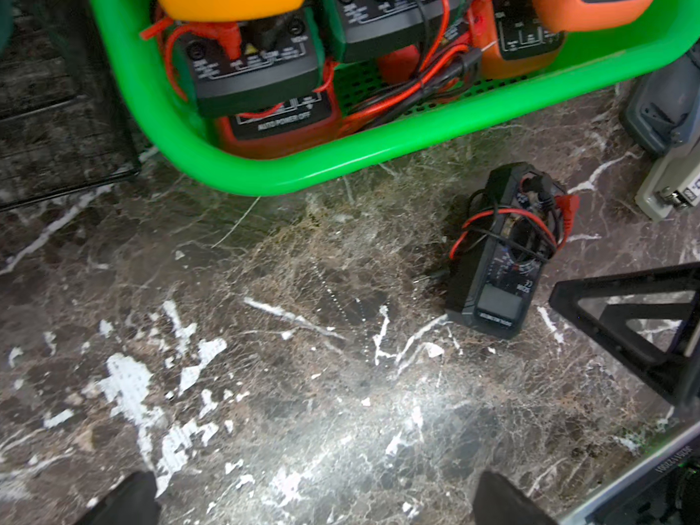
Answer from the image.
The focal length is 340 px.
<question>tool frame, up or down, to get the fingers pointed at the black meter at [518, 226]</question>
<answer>up</answer>
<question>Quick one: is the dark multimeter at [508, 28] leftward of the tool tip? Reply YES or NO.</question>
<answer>NO</answer>
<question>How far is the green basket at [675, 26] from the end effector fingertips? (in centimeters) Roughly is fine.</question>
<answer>34 centimeters</answer>
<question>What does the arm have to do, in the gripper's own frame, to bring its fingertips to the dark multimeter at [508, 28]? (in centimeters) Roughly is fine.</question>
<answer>right: 15 centimeters, then up: 15 centimeters, then forward: 26 centimeters</answer>
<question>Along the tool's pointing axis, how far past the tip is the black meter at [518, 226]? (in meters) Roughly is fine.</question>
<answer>0.18 meters</answer>
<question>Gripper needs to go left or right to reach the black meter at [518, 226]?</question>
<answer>right</answer>
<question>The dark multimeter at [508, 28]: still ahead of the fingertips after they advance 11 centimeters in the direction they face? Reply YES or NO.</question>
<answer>YES</answer>
